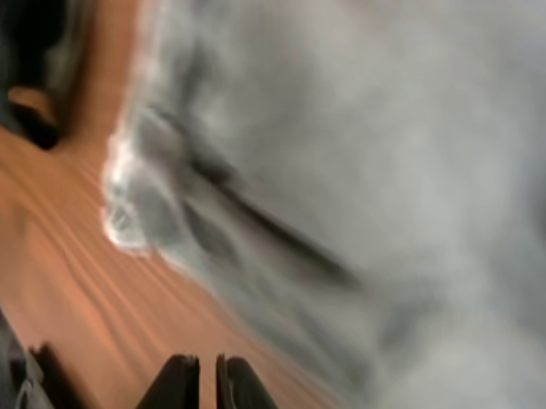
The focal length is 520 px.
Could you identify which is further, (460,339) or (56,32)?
(56,32)

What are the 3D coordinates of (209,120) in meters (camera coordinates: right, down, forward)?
(-0.030, -0.040, 0.241)

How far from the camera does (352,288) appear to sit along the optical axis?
202 millimetres

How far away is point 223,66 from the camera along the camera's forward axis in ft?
0.784

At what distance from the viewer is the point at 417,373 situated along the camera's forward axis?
18.7 centimetres

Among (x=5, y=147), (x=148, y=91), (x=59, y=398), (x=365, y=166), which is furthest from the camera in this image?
(x=5, y=147)

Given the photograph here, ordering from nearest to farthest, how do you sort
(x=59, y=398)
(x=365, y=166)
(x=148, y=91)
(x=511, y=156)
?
(x=511, y=156) → (x=365, y=166) → (x=148, y=91) → (x=59, y=398)

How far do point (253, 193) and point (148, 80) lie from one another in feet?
0.242

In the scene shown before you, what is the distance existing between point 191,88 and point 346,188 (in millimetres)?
92

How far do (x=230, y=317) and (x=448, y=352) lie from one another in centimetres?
11.6

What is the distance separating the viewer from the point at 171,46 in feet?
0.783

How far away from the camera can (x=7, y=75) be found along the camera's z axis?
1.066ft

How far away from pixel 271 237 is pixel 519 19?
0.383 ft

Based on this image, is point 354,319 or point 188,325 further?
point 188,325

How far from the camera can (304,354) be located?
225 mm

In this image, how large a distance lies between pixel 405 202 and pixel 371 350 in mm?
59

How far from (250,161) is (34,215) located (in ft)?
1.077

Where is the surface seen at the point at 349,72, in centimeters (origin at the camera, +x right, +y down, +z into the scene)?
(2.7, -4.8, 19.0)

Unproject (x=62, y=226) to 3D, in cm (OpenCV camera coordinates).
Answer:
(-17.8, 1.9, 41.9)

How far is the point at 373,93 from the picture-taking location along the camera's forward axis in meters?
0.184

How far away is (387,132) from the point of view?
0.182 meters

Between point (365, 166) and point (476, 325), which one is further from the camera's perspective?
point (365, 166)

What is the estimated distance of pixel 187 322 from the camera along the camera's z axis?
0.292m
